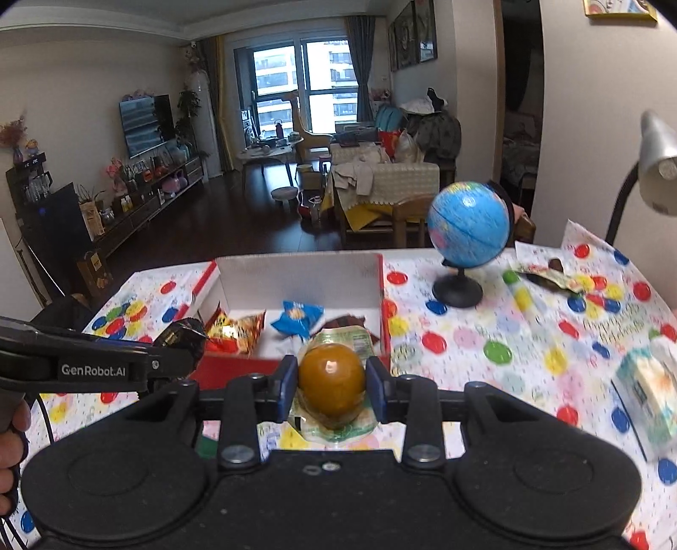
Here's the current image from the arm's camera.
pixel of the packaged brown egg:
<332, 377>
